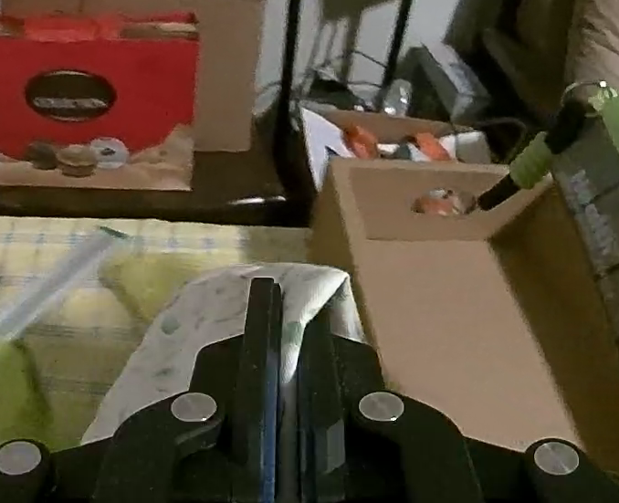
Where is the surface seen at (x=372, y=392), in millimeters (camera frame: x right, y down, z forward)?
(11, 24, 94)

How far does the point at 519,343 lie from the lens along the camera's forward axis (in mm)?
463

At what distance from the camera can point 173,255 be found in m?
0.47

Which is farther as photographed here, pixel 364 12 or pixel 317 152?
pixel 364 12

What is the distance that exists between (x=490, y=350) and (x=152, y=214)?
508 millimetres

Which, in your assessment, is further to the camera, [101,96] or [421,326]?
[101,96]

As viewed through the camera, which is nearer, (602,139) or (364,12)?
(602,139)

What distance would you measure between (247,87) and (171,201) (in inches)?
7.93

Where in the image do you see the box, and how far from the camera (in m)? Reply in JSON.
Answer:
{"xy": [435, 295], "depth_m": 0.489}

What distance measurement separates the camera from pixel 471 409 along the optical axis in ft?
1.35

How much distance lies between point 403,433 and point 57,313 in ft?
1.26

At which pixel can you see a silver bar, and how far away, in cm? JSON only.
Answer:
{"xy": [32, 300], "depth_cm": 23.1}

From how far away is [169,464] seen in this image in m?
0.07

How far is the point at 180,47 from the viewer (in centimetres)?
64.0

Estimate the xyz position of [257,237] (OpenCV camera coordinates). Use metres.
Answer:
(-0.047, -0.012, 0.505)

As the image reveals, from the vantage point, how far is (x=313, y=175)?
787 mm

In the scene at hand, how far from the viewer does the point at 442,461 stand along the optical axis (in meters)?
0.08

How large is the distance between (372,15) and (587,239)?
1.10m

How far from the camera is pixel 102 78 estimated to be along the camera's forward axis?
0.64 meters
